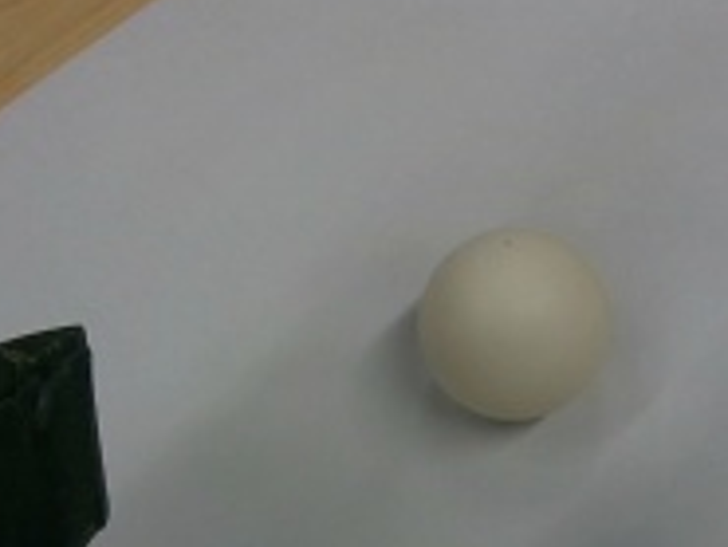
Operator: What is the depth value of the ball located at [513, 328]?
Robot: Approximately 6.4 inches
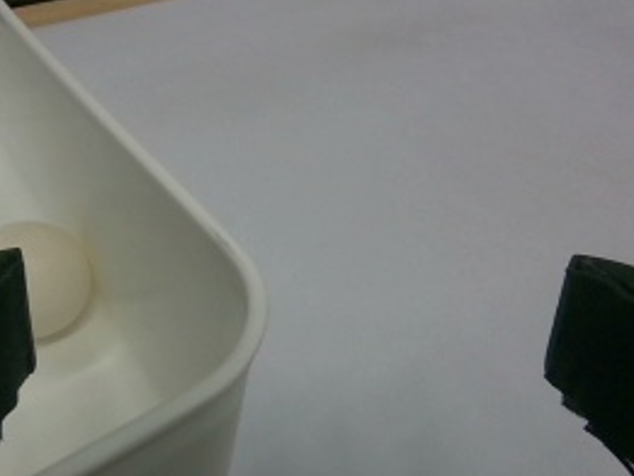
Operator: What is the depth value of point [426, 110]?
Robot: Approximately 13.3 inches
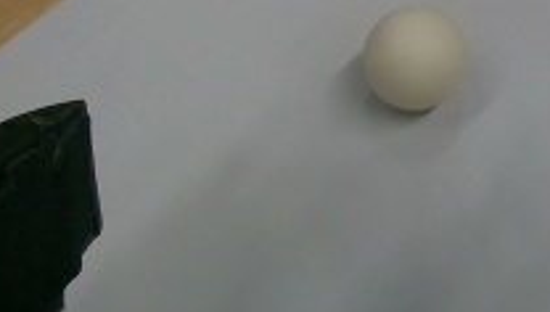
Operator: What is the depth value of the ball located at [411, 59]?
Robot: Approximately 8.0 inches
